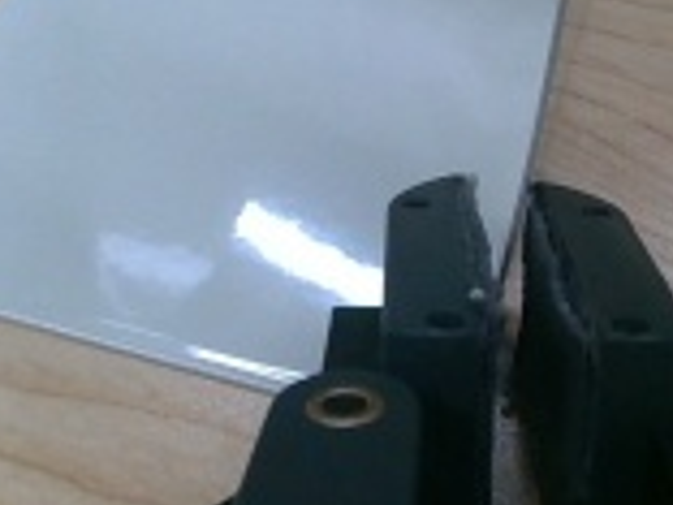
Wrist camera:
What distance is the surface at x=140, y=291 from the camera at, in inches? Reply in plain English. The camera sees the surface at x=140, y=291 at a depth of 4.7 inches.
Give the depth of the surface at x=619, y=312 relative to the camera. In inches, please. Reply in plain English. The surface at x=619, y=312 is at a depth of 2.9 inches.
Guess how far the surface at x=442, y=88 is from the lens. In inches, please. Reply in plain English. The distance between the lens and the surface at x=442, y=88 is 5.2 inches.
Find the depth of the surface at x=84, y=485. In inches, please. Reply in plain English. The distance between the lens and the surface at x=84, y=485 is 4.3 inches.
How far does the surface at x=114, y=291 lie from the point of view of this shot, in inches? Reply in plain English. By my estimate, the surface at x=114, y=291 is 4.8 inches from the camera.
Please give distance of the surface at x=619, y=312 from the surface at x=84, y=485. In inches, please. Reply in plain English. The Euclidean distance from the surface at x=619, y=312 to the surface at x=84, y=485 measures 2.6 inches.
